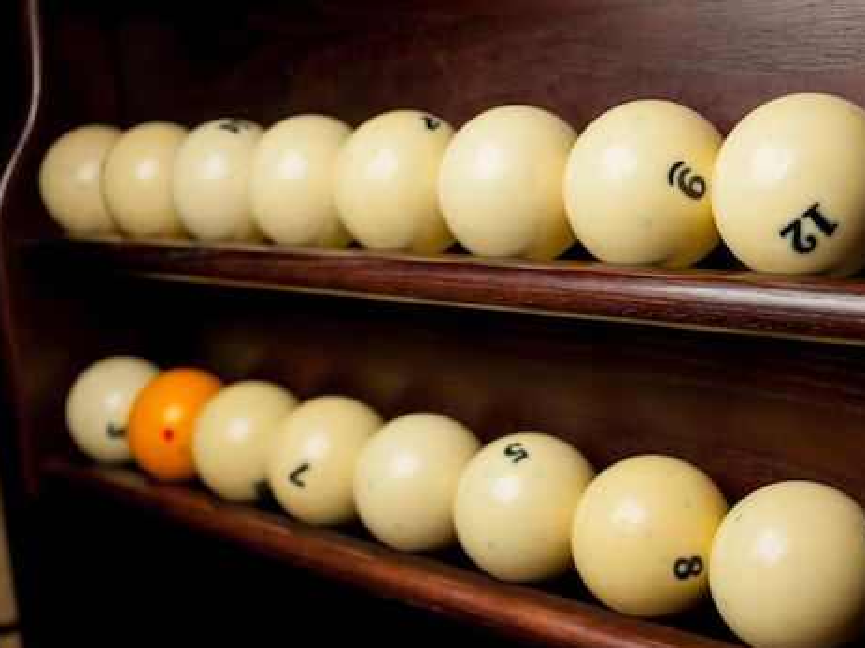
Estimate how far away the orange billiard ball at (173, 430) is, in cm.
82.2
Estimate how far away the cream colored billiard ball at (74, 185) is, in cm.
85.6
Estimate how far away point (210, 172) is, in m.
0.773
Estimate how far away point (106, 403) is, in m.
0.859
